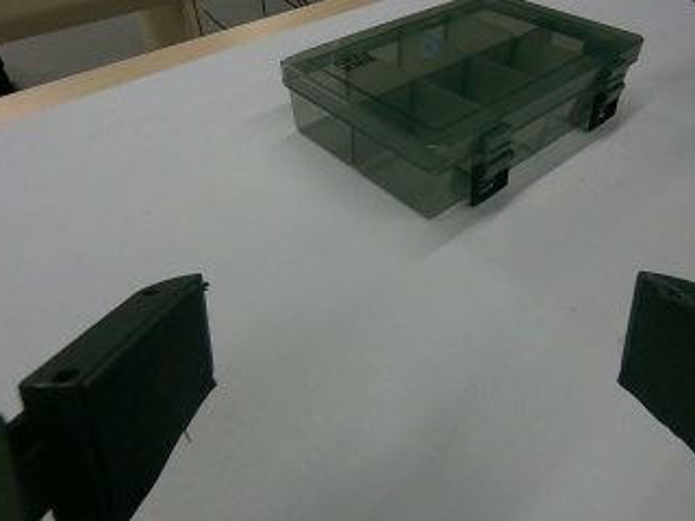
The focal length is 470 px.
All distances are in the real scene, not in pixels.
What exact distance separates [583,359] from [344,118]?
6.67 inches

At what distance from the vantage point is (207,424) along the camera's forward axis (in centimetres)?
17.8

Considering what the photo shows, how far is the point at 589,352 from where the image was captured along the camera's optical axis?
7.46 inches

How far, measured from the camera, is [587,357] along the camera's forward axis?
18.8 cm

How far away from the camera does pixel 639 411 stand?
17.0 centimetres

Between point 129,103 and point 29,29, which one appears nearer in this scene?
point 129,103

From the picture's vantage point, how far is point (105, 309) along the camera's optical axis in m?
0.219

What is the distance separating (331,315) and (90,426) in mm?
149

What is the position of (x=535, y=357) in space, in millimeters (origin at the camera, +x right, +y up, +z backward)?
(78, -40, -189)

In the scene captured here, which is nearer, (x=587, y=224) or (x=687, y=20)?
(x=587, y=224)

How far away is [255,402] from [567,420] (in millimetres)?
118

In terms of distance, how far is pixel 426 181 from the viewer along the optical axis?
235 millimetres

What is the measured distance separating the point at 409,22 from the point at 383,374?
25.5cm

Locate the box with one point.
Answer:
[463, 92]

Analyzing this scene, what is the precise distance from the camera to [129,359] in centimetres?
7.1

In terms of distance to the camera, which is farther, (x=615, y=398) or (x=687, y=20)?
(x=687, y=20)

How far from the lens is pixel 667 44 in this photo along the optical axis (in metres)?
0.402

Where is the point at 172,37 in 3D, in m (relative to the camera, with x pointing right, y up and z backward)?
(-0.634, 0.812, -1.757)
